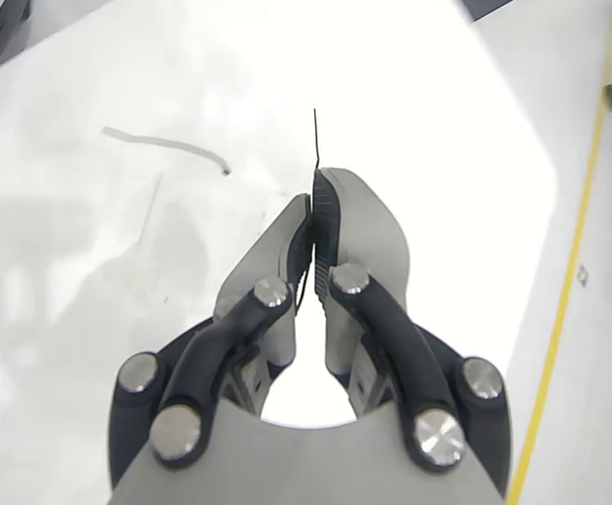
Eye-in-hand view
Can you tell how far the point at x=365, y=387 is from the camera? Round it. Say it as you would aloud.
Nine centimetres.

The point at x=464, y=19 or the point at x=522, y=421: which one is farther away from the camera?
The point at x=522, y=421.

What's the distance from my viewpoint to the point at x=563, y=110? Round it. Say it as you would aloud.
Two hundred forty centimetres.

How far back from the point at x=188, y=103 is the point at x=313, y=167 along the optical axis? Round it. Say it as you would aloud.
Seven centimetres.

Distance, the point at x=313, y=167 to the point at x=610, y=362? Round it. Say it as you would aloud.
Three hundred fourteen centimetres.

The point at x=365, y=387 from the point at x=464, y=19, distance? Round it. Say it as you would aloud.
Sixty centimetres.

What distance is the point at x=610, y=362 from the camera at? Round it. Say it as you would aloud.
Two hundred fifty-one centimetres.

